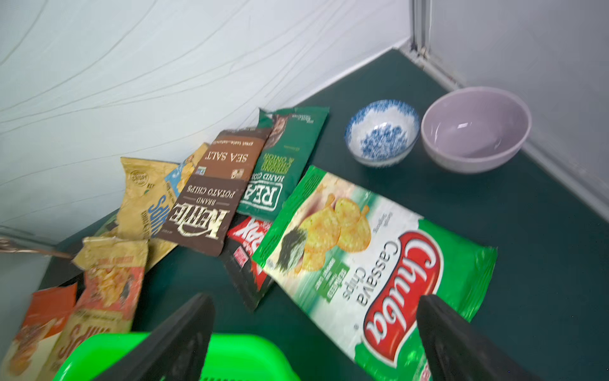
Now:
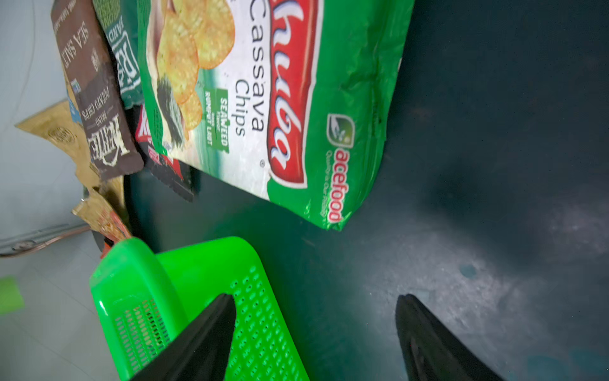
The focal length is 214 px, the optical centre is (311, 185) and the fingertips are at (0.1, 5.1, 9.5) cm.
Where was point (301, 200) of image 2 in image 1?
[387, 373]
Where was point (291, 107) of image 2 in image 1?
[401, 311]
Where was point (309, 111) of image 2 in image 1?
[413, 323]
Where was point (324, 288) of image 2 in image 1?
out of view
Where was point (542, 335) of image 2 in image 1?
out of view
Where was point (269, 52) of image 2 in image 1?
[391, 271]
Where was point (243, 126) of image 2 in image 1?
[350, 294]
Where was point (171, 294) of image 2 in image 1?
out of view
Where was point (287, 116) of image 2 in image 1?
[394, 312]
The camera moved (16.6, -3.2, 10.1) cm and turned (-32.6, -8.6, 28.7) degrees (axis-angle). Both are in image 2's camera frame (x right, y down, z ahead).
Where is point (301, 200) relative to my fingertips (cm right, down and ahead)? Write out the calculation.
Same point in image 1: (387, 373)
Lens distortion: small
Corrected for the turn = (387, 373) rotated by (32.6, 8.6, -28.7) degrees = (448, 174)
Disparity in x = 448 - 301 = 147 px
Pixels from centre = 448 - 311 = 137 px
Depth = (focal length * move right - pixels from centre * move ahead) / disparity = (214 * 16.6 - 137 * 10.1) / 147 = (3552.4 - 1383.7) / 147 = 2168.7 / 147 = 14.8 cm
Right of the camera = (x - centre x) * depth / focal length = (301 - 311) * 14.8 / 214 = -0.7 cm
Down from the camera = (y - centre y) * depth / focal length = (200 - 185) * 14.8 / 214 = 1.0 cm
Offset = (right, down, depth) - fingertips = (-0.7, 1.0, 14.8) - (0.1, 5.1, 9.5) = (-0.8, -4.1, 5.3) cm
Between the fingers? no
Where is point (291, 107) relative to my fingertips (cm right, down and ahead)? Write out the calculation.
Same point in image 1: (401, 311)
Lens distortion: small
Corrected for the turn = (401, 311) rotated by (32.6, 8.6, -28.7) degrees = (451, 122)
Disparity in x = 451 - 291 = 160 px
Pixels from centre = 451 - 311 = 140 px
Depth = (focal length * move right - pixels from centre * move ahead) / disparity = (214 * 16.6 - 140 * 10.1) / 160 = (3552.4 - 1414) / 160 = 2138.4 / 160 = 13.4 cm
Right of the camera: about -1.2 cm
Down from the camera: about -4.6 cm
Offset = (right, down, depth) - fingertips = (-1.2, -4.6, 13.4) - (0.1, 5.1, 9.5) = (-1.3, -9.7, 3.9) cm
Between the fingers? no
